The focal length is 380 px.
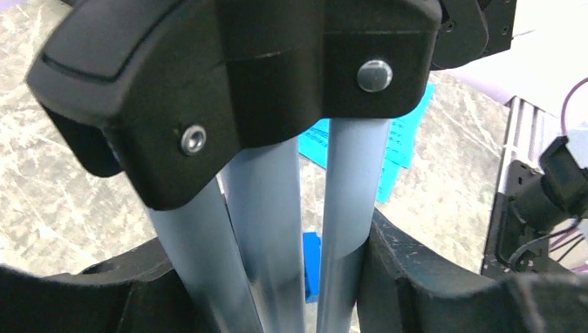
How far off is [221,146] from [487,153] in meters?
0.616

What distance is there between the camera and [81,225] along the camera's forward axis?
374 mm

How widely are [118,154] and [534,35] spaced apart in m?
0.747

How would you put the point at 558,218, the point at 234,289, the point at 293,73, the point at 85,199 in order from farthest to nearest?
the point at 558,218 > the point at 85,199 > the point at 234,289 > the point at 293,73

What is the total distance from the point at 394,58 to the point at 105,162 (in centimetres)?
5.2

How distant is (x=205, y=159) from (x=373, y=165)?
0.039m

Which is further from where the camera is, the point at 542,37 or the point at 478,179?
the point at 542,37

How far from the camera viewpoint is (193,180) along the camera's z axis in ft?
0.206

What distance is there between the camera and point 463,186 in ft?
1.749

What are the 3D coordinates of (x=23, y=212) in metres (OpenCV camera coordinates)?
(-0.256, 0.043, 0.368)

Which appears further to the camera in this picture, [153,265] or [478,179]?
[478,179]

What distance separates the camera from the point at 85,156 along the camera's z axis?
64 millimetres

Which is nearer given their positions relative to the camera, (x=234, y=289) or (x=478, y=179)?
(x=234, y=289)

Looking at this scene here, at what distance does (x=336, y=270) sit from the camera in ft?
0.340

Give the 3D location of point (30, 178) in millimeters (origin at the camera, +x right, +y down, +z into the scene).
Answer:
(-264, 12, 388)

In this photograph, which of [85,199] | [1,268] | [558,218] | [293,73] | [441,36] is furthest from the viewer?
[558,218]

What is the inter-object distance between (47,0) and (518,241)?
2.389 ft

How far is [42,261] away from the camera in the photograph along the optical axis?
1.142 feet

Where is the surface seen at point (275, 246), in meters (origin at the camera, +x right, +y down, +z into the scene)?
(-0.004, 0.019, 0.089)

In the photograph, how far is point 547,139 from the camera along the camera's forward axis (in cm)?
64.8

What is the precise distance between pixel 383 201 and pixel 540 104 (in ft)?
1.481

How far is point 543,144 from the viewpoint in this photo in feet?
2.096

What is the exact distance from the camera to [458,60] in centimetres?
20.1
